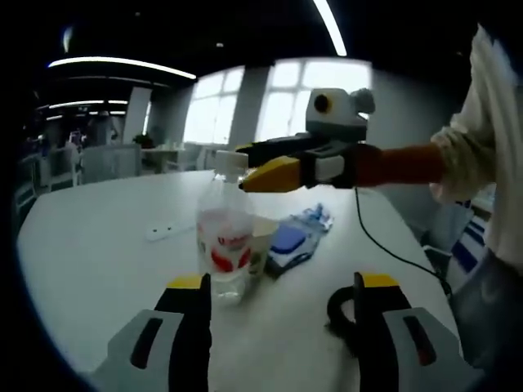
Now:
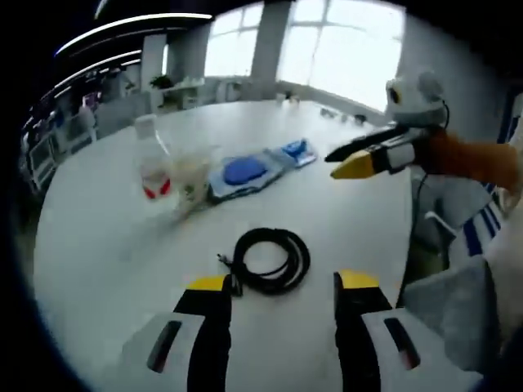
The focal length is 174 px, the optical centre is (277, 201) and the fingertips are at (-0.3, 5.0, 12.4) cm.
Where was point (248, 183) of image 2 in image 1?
[296, 250]
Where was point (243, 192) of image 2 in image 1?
[299, 259]
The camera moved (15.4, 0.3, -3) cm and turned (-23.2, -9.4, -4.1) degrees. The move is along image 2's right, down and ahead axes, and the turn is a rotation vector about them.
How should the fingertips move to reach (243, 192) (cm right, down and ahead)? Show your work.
Same point in image 1: (299, 259)
Lens distortion: small
With the camera's turn undone = (299, 259) rotated by (23.2, 9.4, 4.1) degrees = (326, 189)
Shift in x = 326 - 243 = 83 px
Pixels from centre = 326 - 277 = 49 px
Depth = (focal length * move right - pixels from centre * move ahead) / shift = (174 * 15.4 - 49 * (-3)) / 83 = (2679.6 - (-147)) / 83 = 2826.6 / 83 = 34.1 cm
Right of the camera ~ -6.9 cm
Down from the camera ~ -1.8 cm
From the fingertips = (right, down, depth) - fingertips = (-6.9, -1.8, 34.1) - (-0.3, 5.0, 12.4) = (-6.6, -6.8, 21.7) cm
If I closed now, would that point be between the fingertips? no
